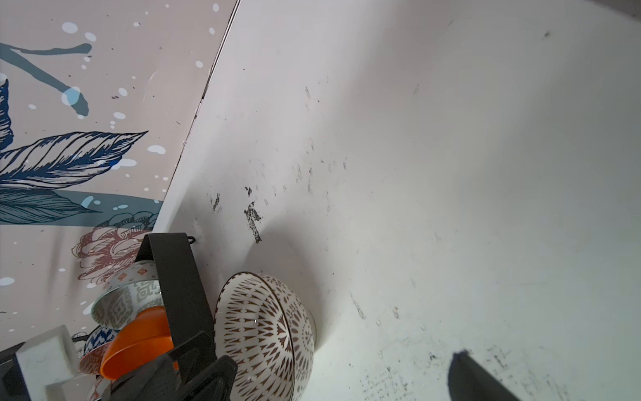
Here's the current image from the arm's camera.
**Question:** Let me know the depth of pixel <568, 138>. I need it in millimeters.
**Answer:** around 150 mm

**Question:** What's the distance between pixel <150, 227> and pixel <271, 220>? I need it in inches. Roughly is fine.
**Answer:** around 17 in

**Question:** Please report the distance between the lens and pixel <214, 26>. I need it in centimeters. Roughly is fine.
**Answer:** around 41 cm

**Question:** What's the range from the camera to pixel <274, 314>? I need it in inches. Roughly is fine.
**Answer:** around 11 in

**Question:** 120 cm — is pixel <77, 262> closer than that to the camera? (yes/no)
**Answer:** yes

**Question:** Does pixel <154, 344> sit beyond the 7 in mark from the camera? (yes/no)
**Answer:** yes

